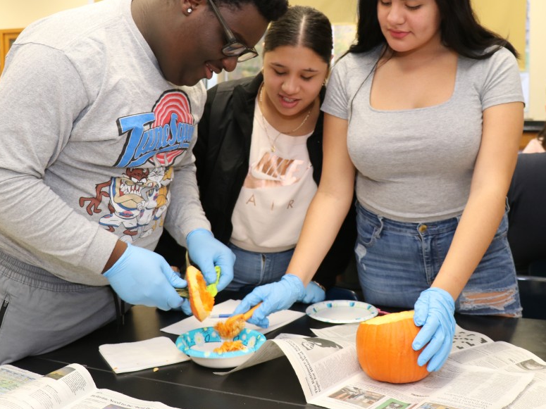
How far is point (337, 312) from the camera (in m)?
1.405
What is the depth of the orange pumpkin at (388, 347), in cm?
106.4
